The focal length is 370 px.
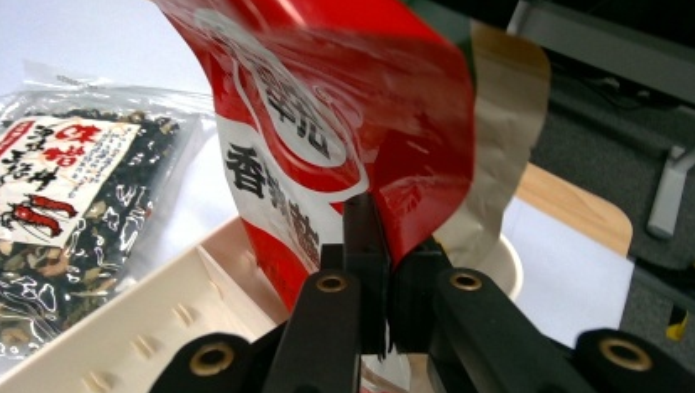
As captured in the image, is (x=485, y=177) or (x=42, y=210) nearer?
(x=485, y=177)

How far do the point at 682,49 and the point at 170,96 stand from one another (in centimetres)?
158.8

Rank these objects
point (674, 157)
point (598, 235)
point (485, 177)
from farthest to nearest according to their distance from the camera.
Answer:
point (674, 157)
point (598, 235)
point (485, 177)

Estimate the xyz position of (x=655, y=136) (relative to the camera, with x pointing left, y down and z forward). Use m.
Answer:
(-1.299, -0.252, 1.536)

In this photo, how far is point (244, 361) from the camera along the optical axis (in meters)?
0.055

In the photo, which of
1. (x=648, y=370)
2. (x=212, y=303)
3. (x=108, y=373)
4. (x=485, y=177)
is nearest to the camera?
(x=648, y=370)

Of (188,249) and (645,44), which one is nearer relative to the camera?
(188,249)

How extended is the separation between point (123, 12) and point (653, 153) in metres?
1.823

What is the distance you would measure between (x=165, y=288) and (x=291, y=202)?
0.098 meters

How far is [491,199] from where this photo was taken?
14.3cm

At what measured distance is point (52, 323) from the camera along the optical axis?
0.654 ft

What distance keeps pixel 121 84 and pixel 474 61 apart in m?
0.367

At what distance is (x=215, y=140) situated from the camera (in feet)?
1.071

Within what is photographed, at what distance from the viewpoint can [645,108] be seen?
1.669 meters

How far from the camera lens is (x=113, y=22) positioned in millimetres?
438

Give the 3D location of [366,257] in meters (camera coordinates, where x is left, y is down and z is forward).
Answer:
(-0.004, 0.013, 0.077)

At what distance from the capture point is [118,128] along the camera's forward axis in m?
0.295

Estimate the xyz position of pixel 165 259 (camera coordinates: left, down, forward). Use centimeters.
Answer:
(12.5, 4.3, 24.8)

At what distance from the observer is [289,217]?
16.3 centimetres

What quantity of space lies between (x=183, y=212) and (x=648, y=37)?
63.19 inches

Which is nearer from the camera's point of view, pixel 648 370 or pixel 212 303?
pixel 648 370

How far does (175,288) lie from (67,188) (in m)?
0.122

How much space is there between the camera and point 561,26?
135.3 cm
